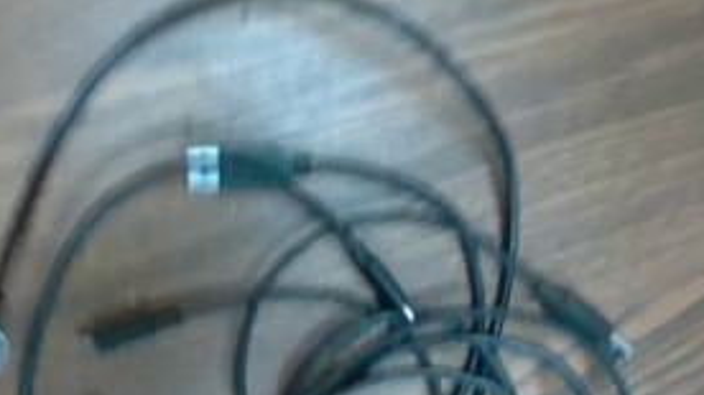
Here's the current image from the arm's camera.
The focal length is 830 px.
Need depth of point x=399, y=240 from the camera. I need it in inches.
13.3

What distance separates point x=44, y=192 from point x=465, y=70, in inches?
6.8

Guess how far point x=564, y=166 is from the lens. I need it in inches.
13.7

